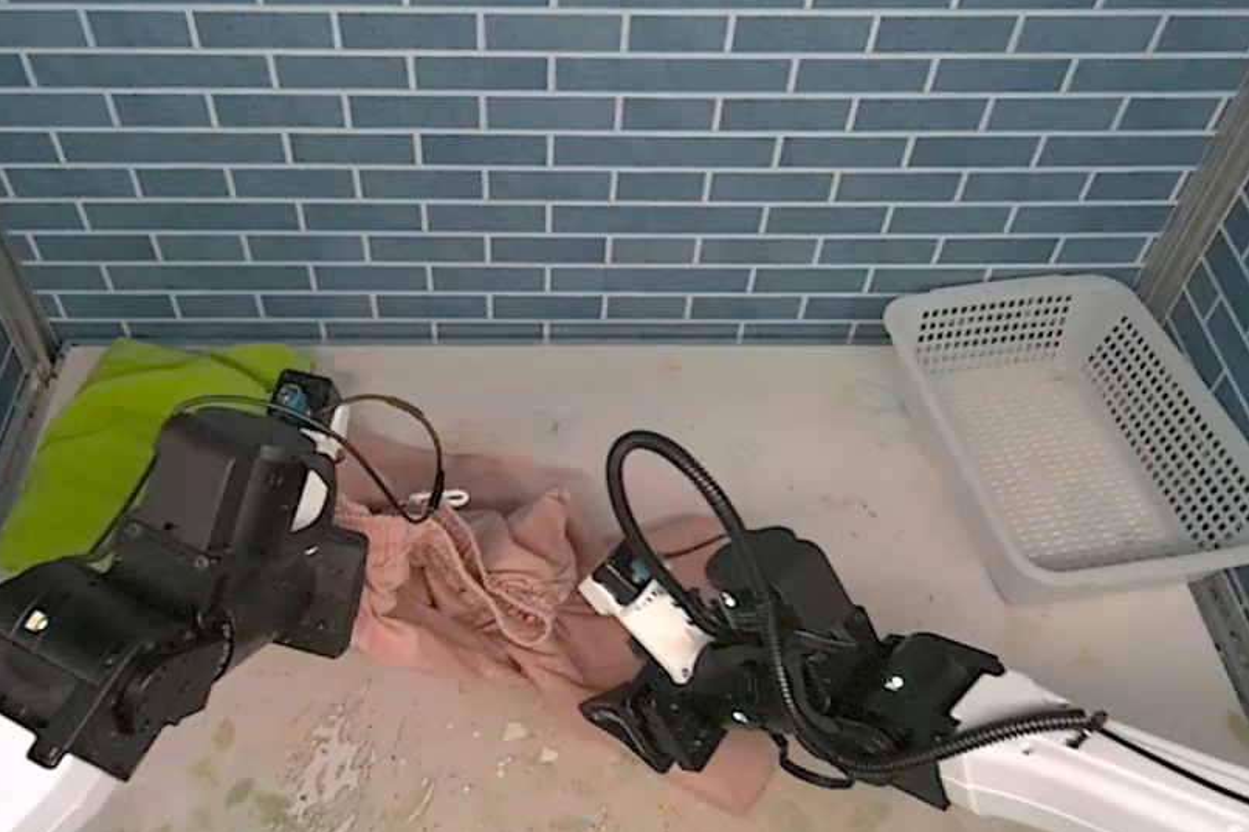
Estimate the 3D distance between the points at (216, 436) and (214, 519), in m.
0.036
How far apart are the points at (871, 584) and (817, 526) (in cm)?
7.3
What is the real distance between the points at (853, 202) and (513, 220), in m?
0.342
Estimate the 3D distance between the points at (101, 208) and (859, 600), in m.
0.837
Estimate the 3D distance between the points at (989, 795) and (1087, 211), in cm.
78.5
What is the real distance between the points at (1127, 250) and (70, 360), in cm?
113.9
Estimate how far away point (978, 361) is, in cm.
120.5
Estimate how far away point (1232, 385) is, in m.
1.108
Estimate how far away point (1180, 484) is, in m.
1.082
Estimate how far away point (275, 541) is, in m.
0.526
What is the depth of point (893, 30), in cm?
100.2
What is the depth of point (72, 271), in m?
1.220
